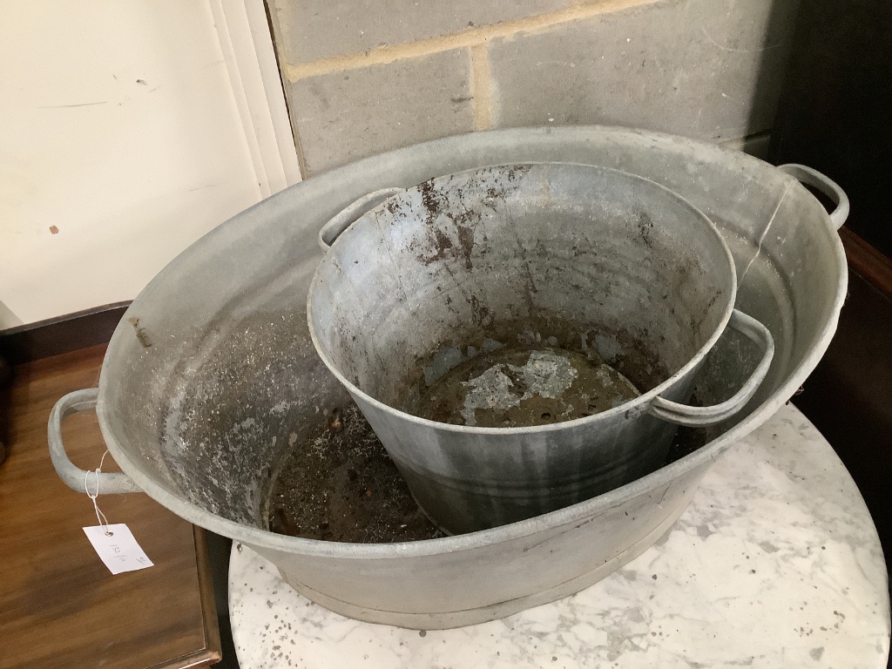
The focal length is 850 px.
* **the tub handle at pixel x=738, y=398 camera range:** 62.4 centimetres.
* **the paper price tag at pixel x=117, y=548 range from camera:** 74.6 centimetres.
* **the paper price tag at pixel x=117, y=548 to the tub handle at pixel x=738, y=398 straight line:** 53.5 centimetres.
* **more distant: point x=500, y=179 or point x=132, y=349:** Point x=500, y=179.
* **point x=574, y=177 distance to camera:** 86.2 centimetres.
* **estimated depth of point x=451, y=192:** 87.3 centimetres.
